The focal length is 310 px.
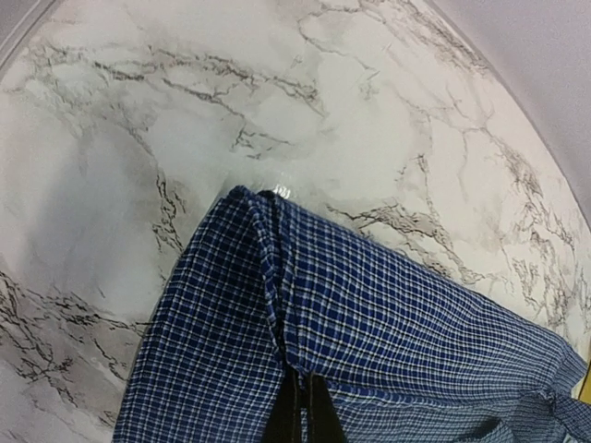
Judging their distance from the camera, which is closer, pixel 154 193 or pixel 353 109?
pixel 154 193

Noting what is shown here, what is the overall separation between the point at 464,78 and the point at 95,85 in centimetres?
27.0

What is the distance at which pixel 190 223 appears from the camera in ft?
0.475

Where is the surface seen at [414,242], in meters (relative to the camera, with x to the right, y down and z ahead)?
(0.074, 0.010, 0.197)

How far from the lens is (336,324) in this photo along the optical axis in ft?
0.467

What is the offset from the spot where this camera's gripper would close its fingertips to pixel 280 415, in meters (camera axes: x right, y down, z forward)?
(-0.006, -0.006, -0.025)

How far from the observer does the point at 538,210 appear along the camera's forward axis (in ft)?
0.891

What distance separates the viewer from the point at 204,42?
0.474 ft

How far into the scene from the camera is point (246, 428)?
146mm

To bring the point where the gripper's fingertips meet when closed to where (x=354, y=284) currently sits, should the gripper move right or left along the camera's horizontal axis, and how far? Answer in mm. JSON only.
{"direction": "right", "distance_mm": 25}

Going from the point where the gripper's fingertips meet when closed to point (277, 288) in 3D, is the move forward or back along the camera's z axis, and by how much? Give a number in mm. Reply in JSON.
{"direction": "forward", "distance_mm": 39}

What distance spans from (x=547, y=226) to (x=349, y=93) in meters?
0.285

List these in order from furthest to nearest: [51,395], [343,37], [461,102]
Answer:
[461,102] → [343,37] → [51,395]

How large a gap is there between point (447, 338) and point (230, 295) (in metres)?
0.143

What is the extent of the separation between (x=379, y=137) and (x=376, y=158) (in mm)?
15

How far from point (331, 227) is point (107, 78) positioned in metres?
0.141

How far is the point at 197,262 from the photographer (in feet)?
0.463

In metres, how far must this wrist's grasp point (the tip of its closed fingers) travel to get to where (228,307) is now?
0.065

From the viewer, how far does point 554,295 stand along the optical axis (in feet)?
0.973

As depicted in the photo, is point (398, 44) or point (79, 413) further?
point (398, 44)

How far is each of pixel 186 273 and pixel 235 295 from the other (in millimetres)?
26

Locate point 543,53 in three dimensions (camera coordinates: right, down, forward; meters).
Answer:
(0.239, -0.173, 0.210)

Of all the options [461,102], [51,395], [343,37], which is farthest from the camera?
[461,102]

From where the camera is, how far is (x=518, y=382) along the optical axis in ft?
0.734

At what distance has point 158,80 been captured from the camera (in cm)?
13.7

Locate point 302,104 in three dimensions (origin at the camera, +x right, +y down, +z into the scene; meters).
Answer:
(0.001, -0.069, 0.166)

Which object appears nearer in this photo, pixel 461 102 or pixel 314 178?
pixel 314 178
